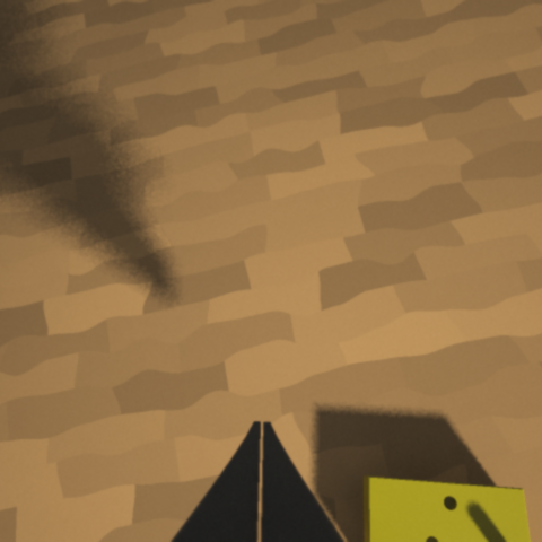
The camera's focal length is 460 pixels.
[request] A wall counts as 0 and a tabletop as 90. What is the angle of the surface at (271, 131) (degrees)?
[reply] 90°.
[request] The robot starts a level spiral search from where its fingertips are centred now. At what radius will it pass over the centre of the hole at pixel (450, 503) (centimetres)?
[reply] 7 cm.
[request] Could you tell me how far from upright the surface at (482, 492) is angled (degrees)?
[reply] 89°.
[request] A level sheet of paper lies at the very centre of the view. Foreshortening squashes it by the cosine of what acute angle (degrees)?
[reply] 25°.
